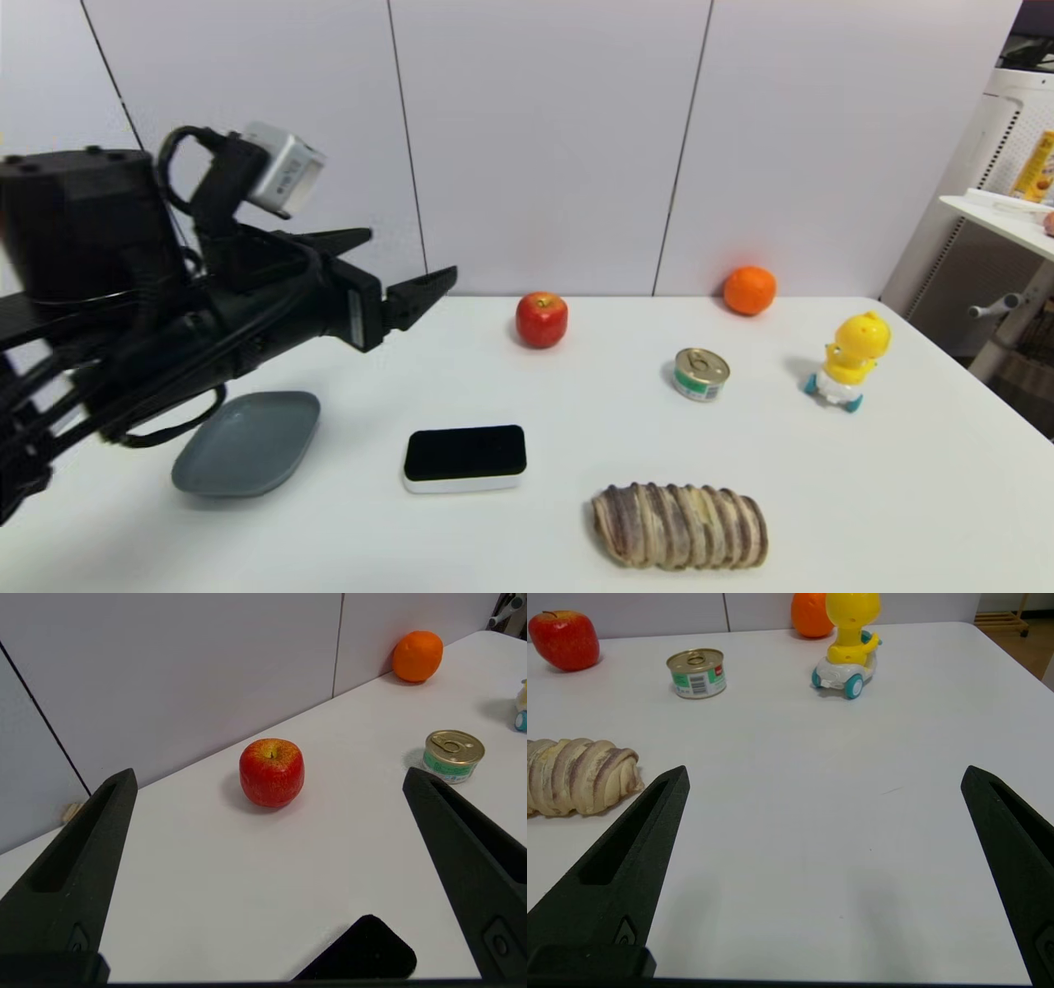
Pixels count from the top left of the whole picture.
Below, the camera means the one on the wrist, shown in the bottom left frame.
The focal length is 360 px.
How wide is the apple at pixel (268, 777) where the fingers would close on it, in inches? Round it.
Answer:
Roughly 3 inches.
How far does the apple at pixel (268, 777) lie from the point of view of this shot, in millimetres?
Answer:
Roughly 395 millimetres.
